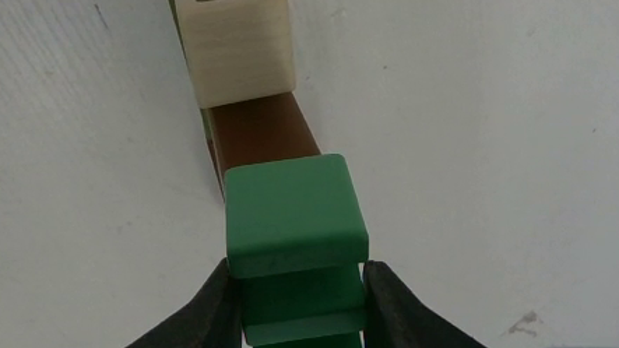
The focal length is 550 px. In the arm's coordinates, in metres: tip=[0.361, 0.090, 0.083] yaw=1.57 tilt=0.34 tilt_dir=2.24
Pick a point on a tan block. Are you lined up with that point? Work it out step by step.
Tan block: pixel (234, 14)
Going straight down, the gripper lands at: (309, 256)
Error right in the image ~ -0.010 m
Error up in the image ~ 0.055 m
Image right, in the arm's axes = (cos(yaw), sin(yaw)) = (cos(1.57), sin(1.57)) = (0.001, 1.000)
Image up, in the arm's axes = (-sin(yaw), cos(yaw)) = (-1.000, 0.001)
Move = error right * image right + error up * image up = -0.010 * (0.001, 1.000) + 0.055 * (-1.000, 0.001) = (-0.055, -0.010) m
Goal = tip + move = (0.361, 0.090) + (-0.055, -0.010) = (0.306, 0.080) m
Length of the move = sqrt((-0.055)**2 + (-0.010)**2) = 0.056 m
Lined up (within 0.02 m)? 0.056 >= 0.02, so no
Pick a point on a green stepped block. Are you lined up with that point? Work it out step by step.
Green stepped block: pixel (310, 303)
Going straight down, the gripper lands at: (309, 256)
Error right in the image ~ -0.005 m
Error up in the image ~ 0.006 m (measured in the arm's xy plane; from this camera angle, the point appears below the landing spot)
Image right, in the arm's axes = (cos(yaw), sin(yaw)) = (cos(1.57), sin(1.57)) = (0.001, 1.000)
Image up, in the arm's axes = (-sin(yaw), cos(yaw)) = (-1.000, 0.001)
Move = error right * image right + error up * image up = -0.005 * (0.001, 1.000) + 0.006 * (-1.000, 0.001) = (-0.006, -0.005) m
Goal = tip + move = (0.361, 0.090) + (-0.006, -0.005) = (0.355, 0.085) m
Length of the move = sqrt((-0.006)**2 + (-0.005)**2) = 0.008 m
Lined up (within 0.02 m)? 0.008 < 0.02, so yes
